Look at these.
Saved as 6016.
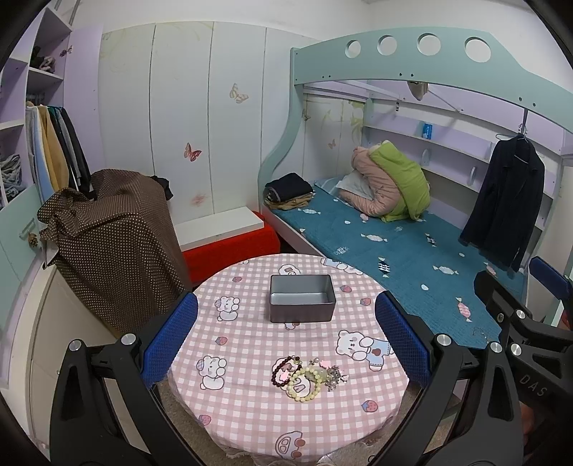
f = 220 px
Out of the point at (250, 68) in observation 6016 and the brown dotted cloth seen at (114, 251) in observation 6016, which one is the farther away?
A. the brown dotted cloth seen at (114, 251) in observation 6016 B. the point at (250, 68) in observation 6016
B
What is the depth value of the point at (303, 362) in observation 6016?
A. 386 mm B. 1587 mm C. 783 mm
A
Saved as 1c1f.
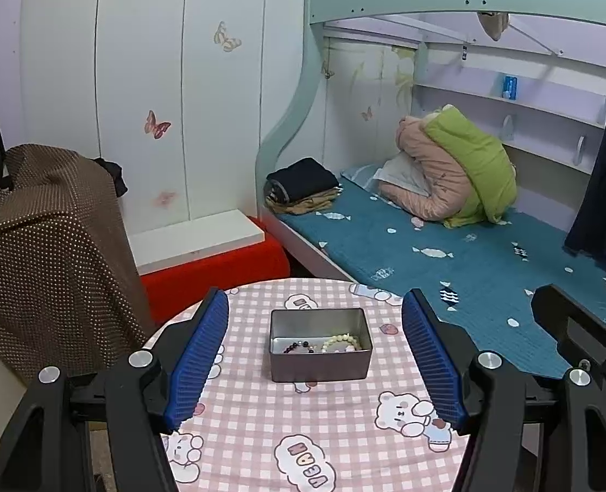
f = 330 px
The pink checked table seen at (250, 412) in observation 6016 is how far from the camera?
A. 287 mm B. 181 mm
A
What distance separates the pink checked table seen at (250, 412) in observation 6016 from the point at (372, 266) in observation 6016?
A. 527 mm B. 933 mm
B
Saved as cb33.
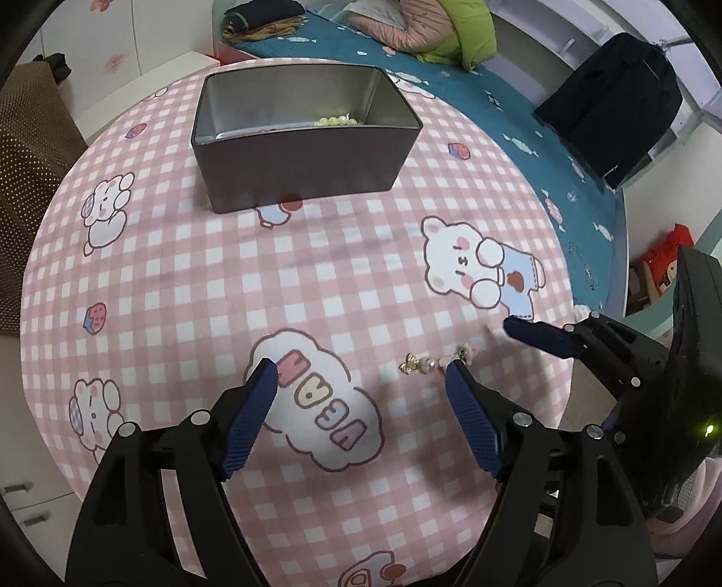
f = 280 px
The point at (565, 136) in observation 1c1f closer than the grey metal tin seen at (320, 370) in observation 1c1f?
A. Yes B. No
B
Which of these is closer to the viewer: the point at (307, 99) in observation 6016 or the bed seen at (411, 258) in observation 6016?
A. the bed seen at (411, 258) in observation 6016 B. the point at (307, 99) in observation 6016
A
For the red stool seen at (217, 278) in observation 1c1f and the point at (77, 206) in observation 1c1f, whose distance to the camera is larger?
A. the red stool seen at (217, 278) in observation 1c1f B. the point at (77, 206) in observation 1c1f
A
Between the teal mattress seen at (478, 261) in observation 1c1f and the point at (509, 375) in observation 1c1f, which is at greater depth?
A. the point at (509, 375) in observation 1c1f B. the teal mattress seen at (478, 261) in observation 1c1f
B
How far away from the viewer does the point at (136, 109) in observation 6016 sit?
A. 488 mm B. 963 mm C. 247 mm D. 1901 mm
B
